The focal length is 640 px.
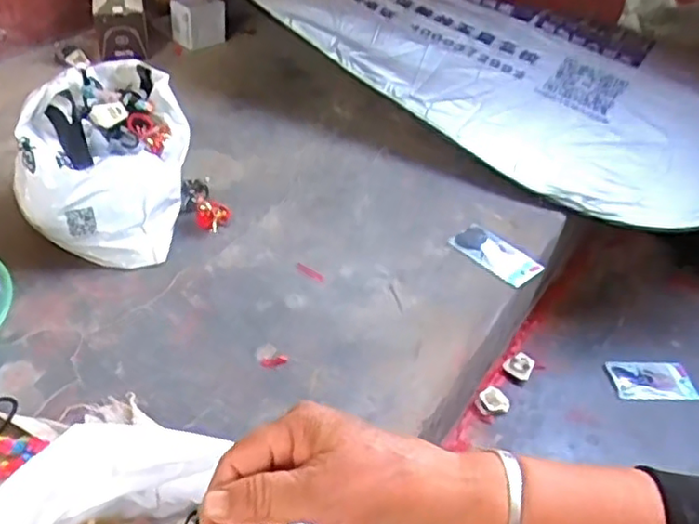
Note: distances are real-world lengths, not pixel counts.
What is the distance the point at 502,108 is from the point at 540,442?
63.7 centimetres

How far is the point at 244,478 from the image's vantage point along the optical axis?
30.1 centimetres

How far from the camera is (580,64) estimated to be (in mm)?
1347

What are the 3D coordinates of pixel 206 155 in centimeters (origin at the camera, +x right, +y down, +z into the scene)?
(-26.5, -19.7, 116.6)

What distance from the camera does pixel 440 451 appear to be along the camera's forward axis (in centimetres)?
30.6

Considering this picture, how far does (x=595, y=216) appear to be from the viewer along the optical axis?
3.746 feet

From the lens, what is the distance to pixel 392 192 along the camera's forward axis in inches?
44.57

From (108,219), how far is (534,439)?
70.6 cm

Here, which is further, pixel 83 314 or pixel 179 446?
pixel 83 314

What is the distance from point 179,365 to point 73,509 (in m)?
0.272

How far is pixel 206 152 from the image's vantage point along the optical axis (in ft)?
3.848

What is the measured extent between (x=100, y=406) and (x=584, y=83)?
109.5 centimetres

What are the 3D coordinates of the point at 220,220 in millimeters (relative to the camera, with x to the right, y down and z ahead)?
(-205, -66, 1001)

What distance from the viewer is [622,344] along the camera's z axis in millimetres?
1173

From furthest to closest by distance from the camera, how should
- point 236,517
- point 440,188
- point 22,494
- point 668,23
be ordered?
point 668,23
point 440,188
point 22,494
point 236,517

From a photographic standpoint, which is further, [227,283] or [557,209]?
[557,209]

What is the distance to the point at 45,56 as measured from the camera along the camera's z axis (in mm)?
1443

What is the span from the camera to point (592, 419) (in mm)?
1040

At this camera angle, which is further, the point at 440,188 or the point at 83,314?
the point at 440,188

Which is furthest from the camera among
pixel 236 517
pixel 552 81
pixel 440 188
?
pixel 552 81

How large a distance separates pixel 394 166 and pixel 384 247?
220 mm

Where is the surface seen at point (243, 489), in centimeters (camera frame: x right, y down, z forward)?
(-4.9, 10.5, 29.2)

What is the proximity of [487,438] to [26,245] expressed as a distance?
0.749m
